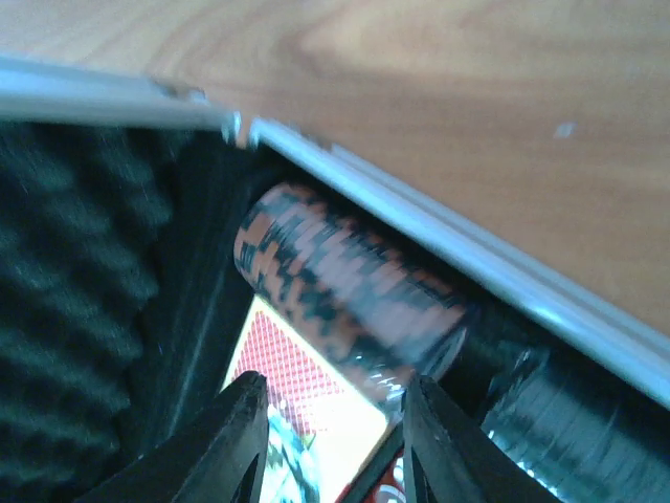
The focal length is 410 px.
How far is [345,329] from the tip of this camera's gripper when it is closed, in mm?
16

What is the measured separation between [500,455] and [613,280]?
78 millimetres

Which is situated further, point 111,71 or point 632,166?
point 111,71

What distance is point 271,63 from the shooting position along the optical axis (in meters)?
0.166

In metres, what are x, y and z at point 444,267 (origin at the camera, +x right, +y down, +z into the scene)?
(0.029, 0.005, 0.109)

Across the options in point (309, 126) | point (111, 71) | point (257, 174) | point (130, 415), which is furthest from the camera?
point (111, 71)

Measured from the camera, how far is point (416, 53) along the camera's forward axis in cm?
13.2

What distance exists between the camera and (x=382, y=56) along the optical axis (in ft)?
0.454

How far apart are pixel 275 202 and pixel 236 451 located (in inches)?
2.93

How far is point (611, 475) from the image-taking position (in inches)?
3.26

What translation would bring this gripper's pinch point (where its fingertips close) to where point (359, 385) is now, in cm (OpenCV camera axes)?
(0.5, 0.2, 1.0)

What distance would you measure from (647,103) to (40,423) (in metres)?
0.218

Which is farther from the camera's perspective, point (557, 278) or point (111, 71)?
point (111, 71)

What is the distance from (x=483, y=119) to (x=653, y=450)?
92mm

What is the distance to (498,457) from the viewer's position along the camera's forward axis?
5.8 cm

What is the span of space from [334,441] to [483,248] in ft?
0.264

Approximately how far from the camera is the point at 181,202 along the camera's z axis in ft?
0.462

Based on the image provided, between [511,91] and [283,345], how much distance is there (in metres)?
0.109

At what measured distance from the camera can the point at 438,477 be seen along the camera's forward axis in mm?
70

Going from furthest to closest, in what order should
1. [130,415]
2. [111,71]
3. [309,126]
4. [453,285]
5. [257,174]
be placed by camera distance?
1. [111,71]
2. [130,415]
3. [309,126]
4. [257,174]
5. [453,285]

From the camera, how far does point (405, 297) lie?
0.103m

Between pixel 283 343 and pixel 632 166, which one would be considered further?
pixel 283 343

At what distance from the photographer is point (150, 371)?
173mm

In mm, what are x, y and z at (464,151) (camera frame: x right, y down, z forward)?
(41, -31, 128)

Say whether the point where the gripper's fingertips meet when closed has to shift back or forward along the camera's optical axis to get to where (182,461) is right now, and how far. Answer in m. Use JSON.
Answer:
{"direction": "back", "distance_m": 0.042}

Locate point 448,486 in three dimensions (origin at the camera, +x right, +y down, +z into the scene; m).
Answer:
(0.018, 0.038, 0.065)

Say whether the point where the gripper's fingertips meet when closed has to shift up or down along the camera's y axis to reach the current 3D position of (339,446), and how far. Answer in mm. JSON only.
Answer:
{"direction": "down", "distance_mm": 34}
